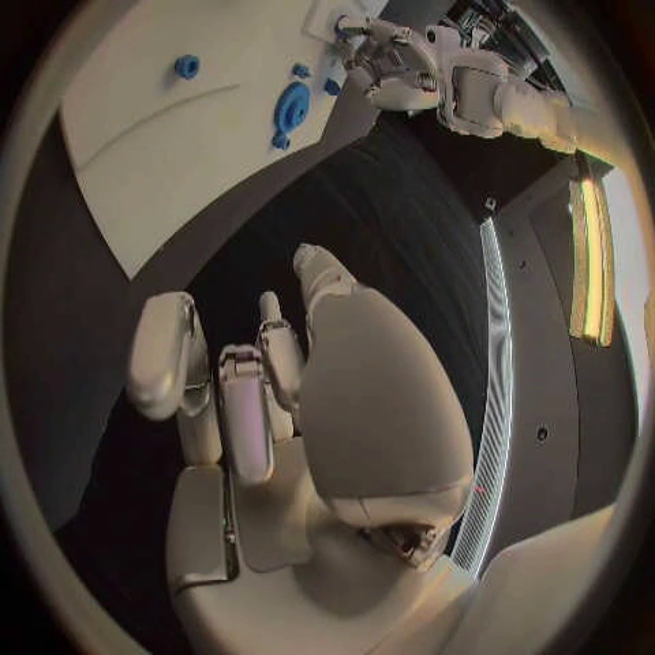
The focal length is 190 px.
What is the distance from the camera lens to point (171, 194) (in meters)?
0.120

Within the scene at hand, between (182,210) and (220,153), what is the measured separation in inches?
2.51

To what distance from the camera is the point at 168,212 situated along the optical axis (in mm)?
129

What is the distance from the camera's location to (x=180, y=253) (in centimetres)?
19.0

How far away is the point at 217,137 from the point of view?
126 mm

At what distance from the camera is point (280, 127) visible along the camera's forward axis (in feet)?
0.600

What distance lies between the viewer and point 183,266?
0.686 feet

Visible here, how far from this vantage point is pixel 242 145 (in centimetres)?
16.4

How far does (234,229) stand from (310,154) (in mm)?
225

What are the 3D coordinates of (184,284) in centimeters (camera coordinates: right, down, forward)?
(-21.1, -5.2, 23.3)

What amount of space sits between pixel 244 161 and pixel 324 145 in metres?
0.276

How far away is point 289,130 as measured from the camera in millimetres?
196

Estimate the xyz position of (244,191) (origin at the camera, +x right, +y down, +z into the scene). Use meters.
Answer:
(-0.121, -0.170, 0.244)

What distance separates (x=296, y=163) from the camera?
12.78 inches

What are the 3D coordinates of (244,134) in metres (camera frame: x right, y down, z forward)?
(-0.088, -0.176, 0.154)

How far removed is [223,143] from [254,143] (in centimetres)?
5.5
